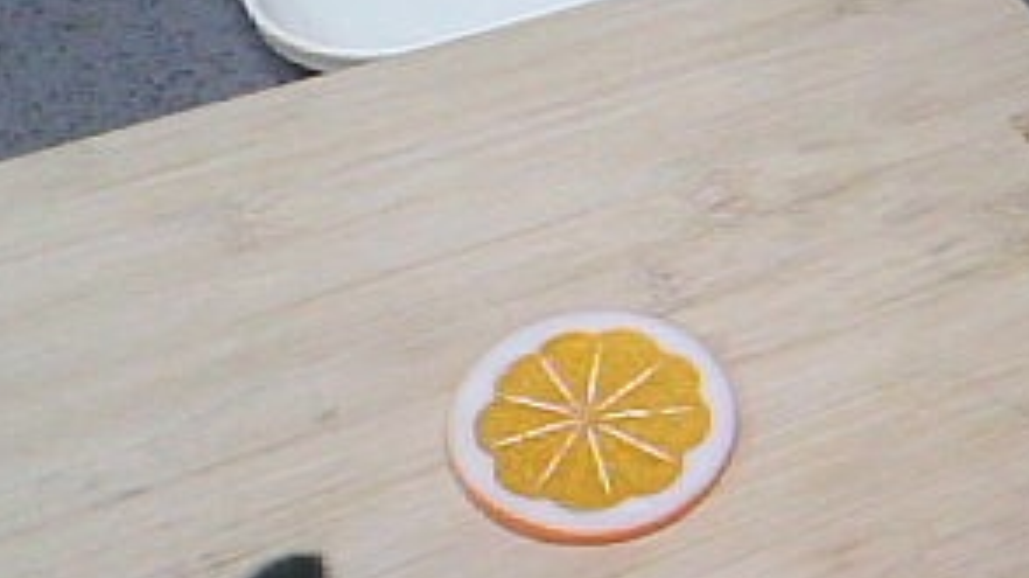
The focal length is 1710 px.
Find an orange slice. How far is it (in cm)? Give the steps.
Position in the image: (596, 425)
Endpoints: (449, 427), (736, 427)
Size in pixels = 736 - 449 = 287 px
Real size ≈ 5.7 cm
Distance from the camera = focal length * real size / size in pixels = 1710 * 5.7 / 287 = 34.0 cm
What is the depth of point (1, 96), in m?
0.43
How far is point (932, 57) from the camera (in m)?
0.43
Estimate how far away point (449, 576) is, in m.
0.32
